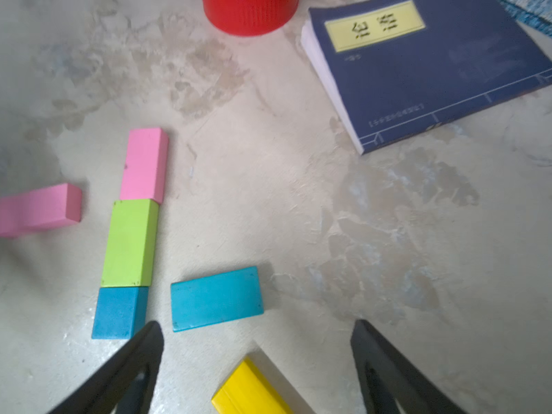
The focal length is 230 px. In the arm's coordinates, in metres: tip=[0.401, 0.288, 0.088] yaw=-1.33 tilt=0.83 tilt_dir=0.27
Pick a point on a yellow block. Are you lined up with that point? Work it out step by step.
Yellow block: pixel (253, 391)
Going straight down, the gripper lands at: (262, 322)
Gap right in the picture: about -0.006 m
Gap up in the picture: about -0.034 m
Picture right, in the arm's axes = (cos(yaw), sin(yaw)) = (cos(-1.33), sin(-1.33)) = (0.238, -0.971)
Picture up, in the arm's axes = (-sin(yaw), cos(yaw)) = (0.971, 0.238)
Move = gap right * picture right + gap up * picture up = -0.006 * (0.238, -0.971) + (-0.034) * (0.971, 0.238) = (-0.034, -0.002) m
New position = tip + move = (0.401, 0.288) + (-0.034, -0.002) = (0.367, 0.286) m
Distance to move = sqrt((-0.034)^2 + (-0.002)^2) = 0.034 m
Lined up (within 0.02 m)? 0.034 >= 0.02, so no
